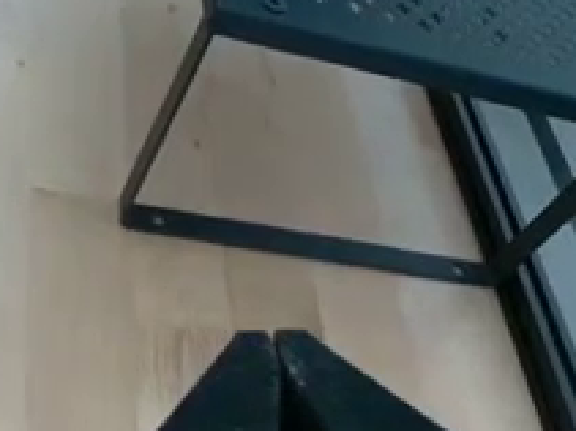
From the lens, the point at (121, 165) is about 0.431 metres away.
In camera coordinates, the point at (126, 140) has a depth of 0.444 metres.
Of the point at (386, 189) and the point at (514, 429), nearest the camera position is the point at (514, 429).
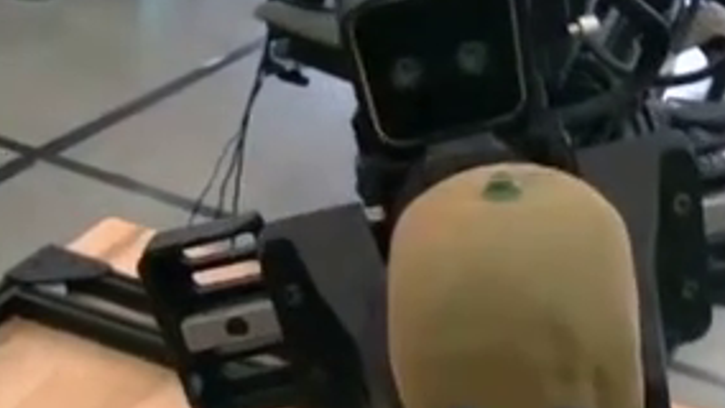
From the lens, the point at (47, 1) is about 4.292 metres away.
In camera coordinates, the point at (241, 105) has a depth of 3.606 metres.
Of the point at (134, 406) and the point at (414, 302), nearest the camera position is the point at (414, 302).
